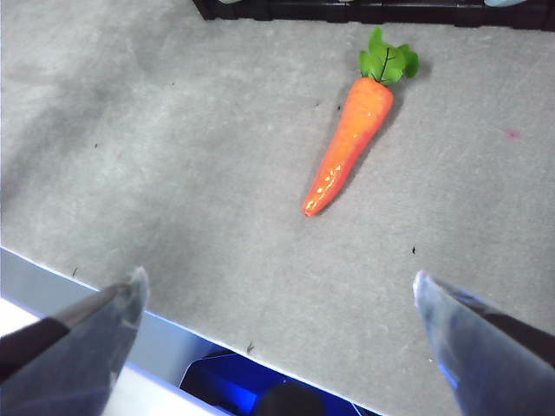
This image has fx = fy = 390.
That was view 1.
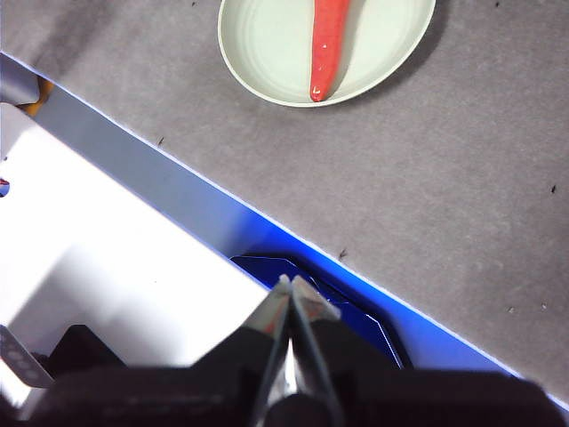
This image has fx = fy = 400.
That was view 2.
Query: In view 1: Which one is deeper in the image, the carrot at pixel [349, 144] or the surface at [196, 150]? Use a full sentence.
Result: Between the surface at [196, 150] and the carrot at pixel [349, 144], the object deeper in the scene is the surface at [196, 150].
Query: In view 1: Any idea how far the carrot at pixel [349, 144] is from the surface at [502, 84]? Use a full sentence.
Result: The segment joining the carrot at pixel [349, 144] and the surface at [502, 84] has a length of 15.2 cm.
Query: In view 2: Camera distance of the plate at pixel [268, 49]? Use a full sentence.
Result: The depth of the plate at pixel [268, 49] is 39.2 cm.
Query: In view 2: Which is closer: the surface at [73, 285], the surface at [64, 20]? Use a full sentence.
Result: When the surface at [73, 285] and the surface at [64, 20] are compared by distance to the camera, the closer is the surface at [73, 285].
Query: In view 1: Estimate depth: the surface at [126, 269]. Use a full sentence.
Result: The surface at [126, 269] is at a depth of 40.4 cm.
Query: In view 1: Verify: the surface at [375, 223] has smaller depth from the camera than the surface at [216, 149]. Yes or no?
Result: yes
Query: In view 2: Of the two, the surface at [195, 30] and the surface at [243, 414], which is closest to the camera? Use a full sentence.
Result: When the surface at [195, 30] and the surface at [243, 414] are compared by distance to the camera, the closer is the surface at [243, 414].
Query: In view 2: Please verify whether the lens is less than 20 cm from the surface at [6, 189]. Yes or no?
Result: no
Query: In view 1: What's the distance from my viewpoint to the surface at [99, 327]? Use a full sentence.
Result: Measured from the camera, the surface at [99, 327] is 10.0 cm away.
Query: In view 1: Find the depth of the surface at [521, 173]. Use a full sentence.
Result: The z-distance from the camera to the surface at [521, 173] is 32.7 cm.
